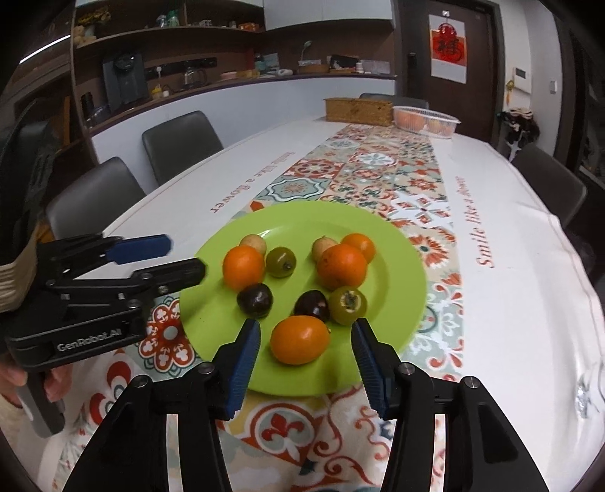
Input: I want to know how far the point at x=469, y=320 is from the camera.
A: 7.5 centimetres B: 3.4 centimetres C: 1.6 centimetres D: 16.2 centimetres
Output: D: 16.2 centimetres
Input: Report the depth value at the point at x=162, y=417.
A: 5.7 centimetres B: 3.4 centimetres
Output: A: 5.7 centimetres
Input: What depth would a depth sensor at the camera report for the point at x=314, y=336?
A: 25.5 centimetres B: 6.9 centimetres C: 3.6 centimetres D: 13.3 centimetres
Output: D: 13.3 centimetres
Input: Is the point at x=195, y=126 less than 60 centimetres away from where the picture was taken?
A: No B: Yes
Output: A: No
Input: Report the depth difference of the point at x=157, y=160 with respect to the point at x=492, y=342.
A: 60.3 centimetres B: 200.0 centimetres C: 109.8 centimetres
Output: A: 60.3 centimetres
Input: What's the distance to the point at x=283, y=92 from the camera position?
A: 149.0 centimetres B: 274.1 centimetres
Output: A: 149.0 centimetres
